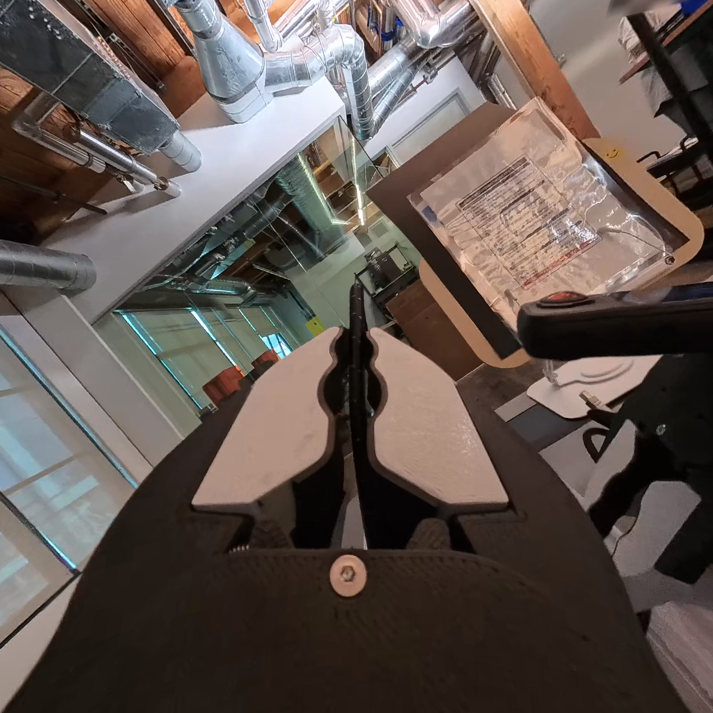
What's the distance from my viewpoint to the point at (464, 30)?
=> That's 2744 millimeters.
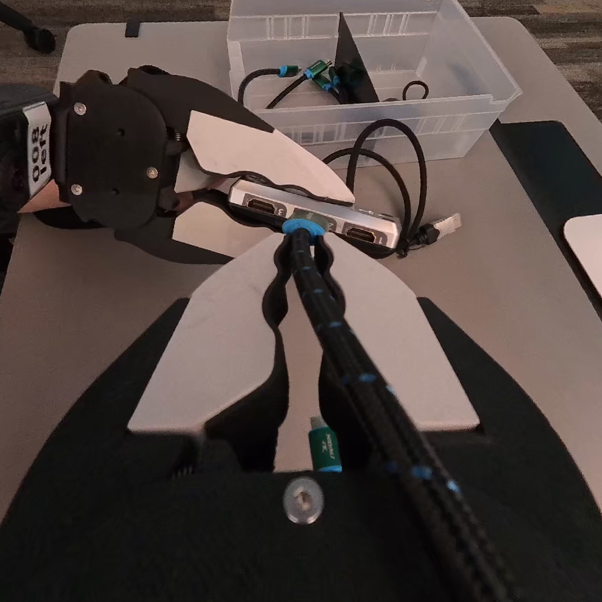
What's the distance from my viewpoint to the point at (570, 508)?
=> That's 56 millimeters.
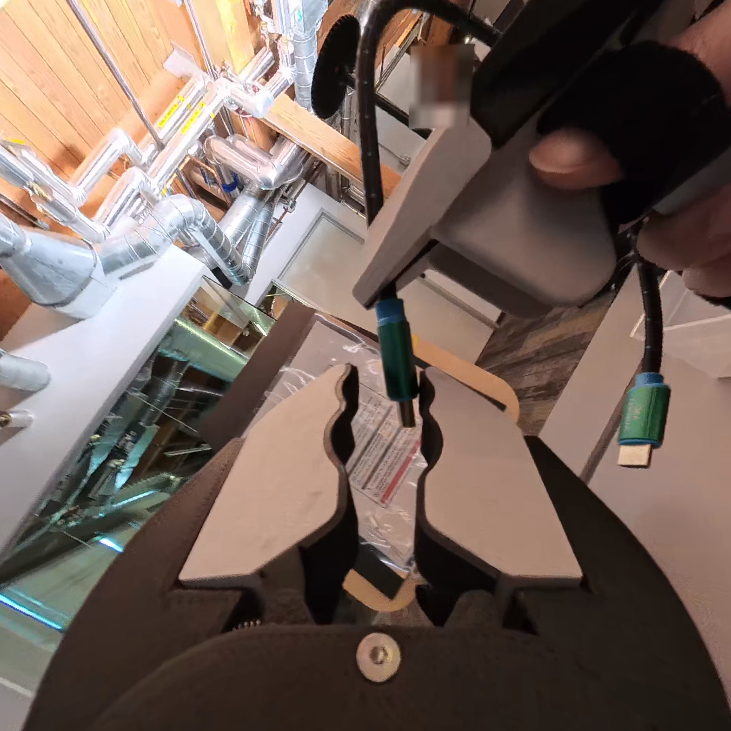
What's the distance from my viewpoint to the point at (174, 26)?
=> That's 2849 millimeters.
